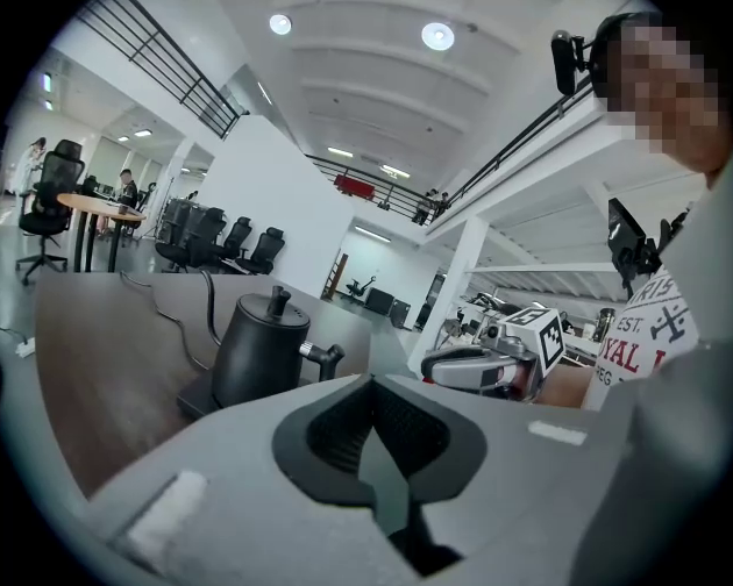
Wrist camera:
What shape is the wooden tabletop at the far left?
The wooden tabletop at the far left is round.
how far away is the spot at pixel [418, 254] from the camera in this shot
I'd estimate 5.37 m.
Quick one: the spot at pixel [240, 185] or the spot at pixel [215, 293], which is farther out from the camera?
That's the spot at pixel [240, 185].
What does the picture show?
A wide-angle view from a gripper shows a black kettle on a dark table in a large white indoor space, with office chairs and people around.
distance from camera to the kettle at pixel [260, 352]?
Estimated at 0.17 m.
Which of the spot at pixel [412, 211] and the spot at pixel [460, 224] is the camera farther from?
The spot at pixel [412, 211] lies farther out.
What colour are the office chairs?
They are black.
